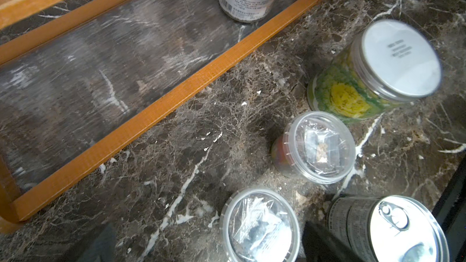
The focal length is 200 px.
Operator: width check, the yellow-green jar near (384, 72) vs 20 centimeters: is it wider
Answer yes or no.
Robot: No
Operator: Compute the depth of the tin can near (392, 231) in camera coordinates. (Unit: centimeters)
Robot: Approximately 18.2 centimeters
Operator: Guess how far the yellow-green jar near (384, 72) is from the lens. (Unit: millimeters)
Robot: Approximately 187 millimeters
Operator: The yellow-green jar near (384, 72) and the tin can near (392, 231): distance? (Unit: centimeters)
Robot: Approximately 14.0 centimeters
